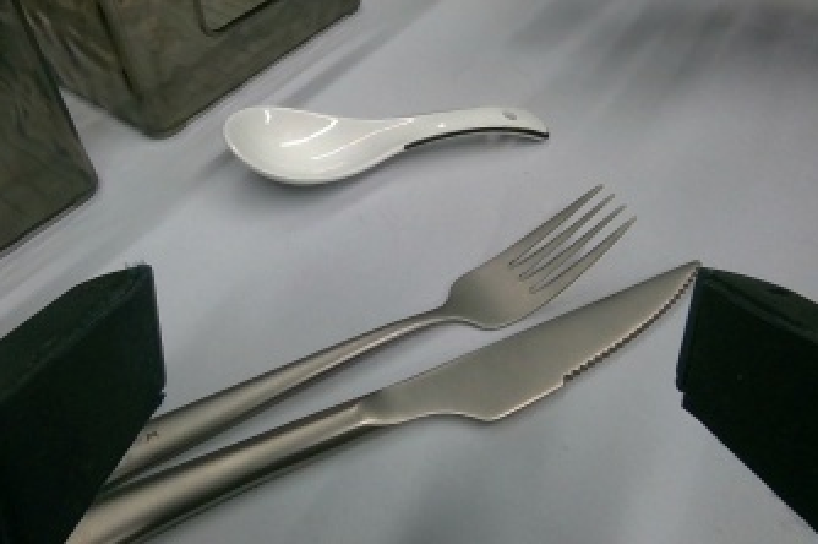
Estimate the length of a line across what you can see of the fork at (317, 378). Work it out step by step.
Physical span ~ 17.9 cm
Edges: (107, 489), (598, 232)
Span in pixels = sqrt((598 - 107)**2 + (489 - 232)**2) = 554 px
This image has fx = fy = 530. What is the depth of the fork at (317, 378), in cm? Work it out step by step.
Depth = focal length * physical span / span in pixels = 530 * 17.9 / 554 = 17.1 cm
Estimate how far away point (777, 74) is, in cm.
27.1
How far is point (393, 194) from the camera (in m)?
0.21
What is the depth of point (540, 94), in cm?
25.4
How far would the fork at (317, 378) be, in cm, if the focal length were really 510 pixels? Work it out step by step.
Depth = focal length * physical span / span in pixels = 510 * 17.9 / 554 = 16.5 cm
